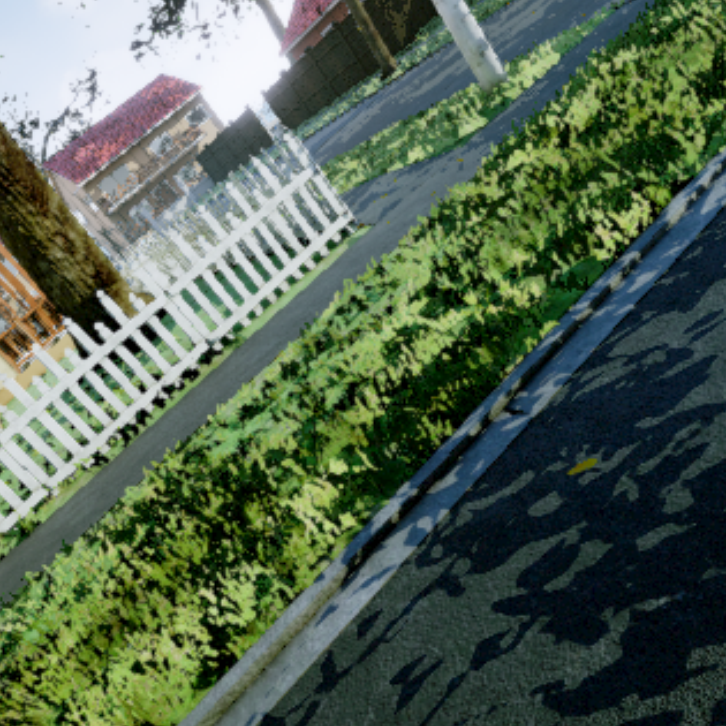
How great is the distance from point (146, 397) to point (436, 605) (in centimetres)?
505

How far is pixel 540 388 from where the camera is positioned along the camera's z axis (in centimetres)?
306

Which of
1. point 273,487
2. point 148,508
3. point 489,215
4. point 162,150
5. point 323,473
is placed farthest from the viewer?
point 162,150

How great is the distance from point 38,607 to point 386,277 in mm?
3275

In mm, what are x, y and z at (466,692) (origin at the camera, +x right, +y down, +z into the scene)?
(279, 900, 1943)

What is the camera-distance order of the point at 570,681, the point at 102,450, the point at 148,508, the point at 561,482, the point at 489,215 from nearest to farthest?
the point at 570,681 < the point at 561,482 < the point at 148,508 < the point at 489,215 < the point at 102,450

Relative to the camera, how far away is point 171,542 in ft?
12.2

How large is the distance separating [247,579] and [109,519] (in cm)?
238

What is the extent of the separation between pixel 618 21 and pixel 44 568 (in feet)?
24.8

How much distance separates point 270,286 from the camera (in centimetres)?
738

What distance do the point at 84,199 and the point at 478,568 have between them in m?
65.7

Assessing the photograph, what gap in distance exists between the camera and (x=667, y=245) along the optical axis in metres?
3.39

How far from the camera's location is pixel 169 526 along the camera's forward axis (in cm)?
392

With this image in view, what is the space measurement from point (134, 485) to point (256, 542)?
2339 mm

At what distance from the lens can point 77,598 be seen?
4.16m

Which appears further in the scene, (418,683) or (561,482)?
(561,482)

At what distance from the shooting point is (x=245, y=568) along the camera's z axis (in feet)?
9.80

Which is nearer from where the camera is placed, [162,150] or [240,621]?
[240,621]

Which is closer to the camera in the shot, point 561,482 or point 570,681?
point 570,681

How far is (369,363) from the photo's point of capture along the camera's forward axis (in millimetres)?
4242

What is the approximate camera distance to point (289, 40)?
4703cm

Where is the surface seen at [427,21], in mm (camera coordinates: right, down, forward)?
(2484, -13556, 31387)

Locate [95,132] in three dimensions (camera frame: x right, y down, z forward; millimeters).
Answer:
(-22870, -19284, 63667)
